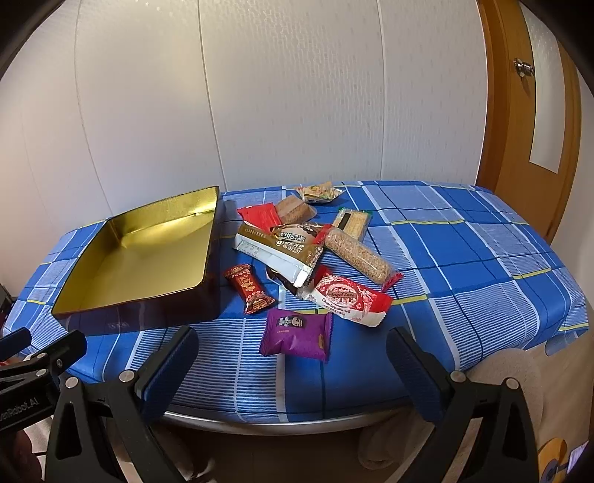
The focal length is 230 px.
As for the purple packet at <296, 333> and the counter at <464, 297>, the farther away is the counter.
